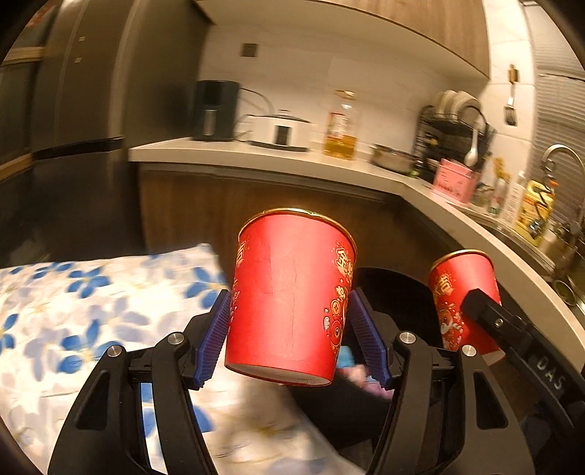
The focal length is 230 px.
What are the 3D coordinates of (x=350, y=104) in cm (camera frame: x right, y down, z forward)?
(27.2, -61.5, 87.6)

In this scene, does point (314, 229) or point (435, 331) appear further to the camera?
point (435, 331)

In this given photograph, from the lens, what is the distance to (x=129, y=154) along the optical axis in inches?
24.27

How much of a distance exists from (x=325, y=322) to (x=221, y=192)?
705mm

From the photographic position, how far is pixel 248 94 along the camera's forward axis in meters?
1.016

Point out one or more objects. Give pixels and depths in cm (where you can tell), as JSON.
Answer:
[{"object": "steel fridge", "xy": [84, 110]}, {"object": "pink box", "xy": [455, 179], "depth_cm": 60.6}, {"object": "red paper cup", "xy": [289, 296], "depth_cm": 9.3}, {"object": "cooker", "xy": [282, 130], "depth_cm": 83.4}, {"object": "oil bottle", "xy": [340, 135], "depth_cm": 93.3}, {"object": "flowered tablecloth", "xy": [73, 311]}]

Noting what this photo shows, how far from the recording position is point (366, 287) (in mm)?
337

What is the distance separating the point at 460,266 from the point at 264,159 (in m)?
0.630

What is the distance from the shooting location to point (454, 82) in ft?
2.924

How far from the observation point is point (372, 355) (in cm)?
7.4

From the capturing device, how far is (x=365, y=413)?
6.27 inches

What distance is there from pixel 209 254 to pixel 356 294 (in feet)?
1.254

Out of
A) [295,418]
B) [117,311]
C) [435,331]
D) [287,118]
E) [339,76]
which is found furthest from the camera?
[339,76]

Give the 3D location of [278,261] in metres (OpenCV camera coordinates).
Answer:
(-0.006, 0.010, 0.104)

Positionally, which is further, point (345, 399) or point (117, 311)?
point (117, 311)

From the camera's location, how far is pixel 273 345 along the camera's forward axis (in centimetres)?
8.1

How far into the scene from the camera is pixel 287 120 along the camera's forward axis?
2.708 feet
